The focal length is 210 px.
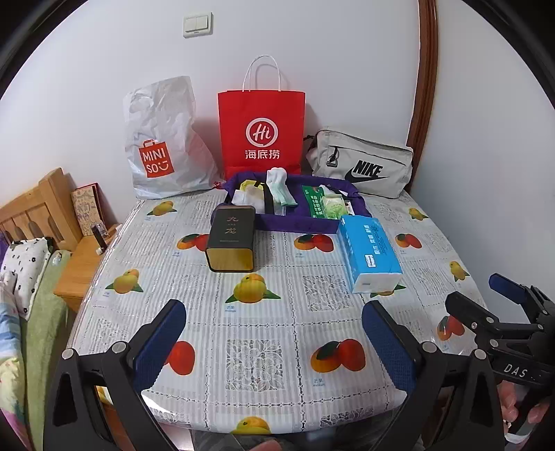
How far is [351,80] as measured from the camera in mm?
526

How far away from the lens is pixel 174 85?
343 mm

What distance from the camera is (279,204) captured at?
50.2 centimetres

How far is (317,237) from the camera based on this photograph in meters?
0.45

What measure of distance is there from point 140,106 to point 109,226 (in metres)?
0.64

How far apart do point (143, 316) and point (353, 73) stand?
864 millimetres

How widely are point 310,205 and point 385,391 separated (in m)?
0.42

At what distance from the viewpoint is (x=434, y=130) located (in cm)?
55.3

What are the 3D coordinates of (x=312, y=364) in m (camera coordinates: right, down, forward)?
(0.053, 0.171, 0.255)

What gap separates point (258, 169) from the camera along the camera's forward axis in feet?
1.94

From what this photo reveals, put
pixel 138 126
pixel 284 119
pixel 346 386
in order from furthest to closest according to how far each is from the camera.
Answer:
pixel 284 119 → pixel 138 126 → pixel 346 386

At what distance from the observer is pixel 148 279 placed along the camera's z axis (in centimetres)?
34.8

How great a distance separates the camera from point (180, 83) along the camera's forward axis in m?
0.35

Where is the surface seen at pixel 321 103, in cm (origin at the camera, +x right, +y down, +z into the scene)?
(15.4, -45.1, 58.0)

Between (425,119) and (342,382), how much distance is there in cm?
88.8

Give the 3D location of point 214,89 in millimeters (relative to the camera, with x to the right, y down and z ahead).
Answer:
(-181, -461, 512)

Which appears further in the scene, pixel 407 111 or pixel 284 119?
pixel 407 111

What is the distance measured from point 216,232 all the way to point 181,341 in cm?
18.8

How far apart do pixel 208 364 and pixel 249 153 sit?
517 millimetres

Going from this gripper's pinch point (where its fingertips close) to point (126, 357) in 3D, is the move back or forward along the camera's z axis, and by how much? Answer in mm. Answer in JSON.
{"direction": "back", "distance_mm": 73}

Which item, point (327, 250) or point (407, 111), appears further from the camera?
point (407, 111)

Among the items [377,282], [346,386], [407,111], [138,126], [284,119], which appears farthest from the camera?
[407,111]

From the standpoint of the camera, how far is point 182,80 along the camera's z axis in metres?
0.35

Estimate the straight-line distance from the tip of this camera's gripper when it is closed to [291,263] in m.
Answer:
0.27

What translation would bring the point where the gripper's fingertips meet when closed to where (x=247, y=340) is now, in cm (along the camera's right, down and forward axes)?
(-3.7, 10.9, 15.0)

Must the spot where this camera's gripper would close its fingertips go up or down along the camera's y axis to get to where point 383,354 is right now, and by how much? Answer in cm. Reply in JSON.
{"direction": "down", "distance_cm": 1.8}

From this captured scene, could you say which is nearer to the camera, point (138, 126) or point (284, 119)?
point (138, 126)
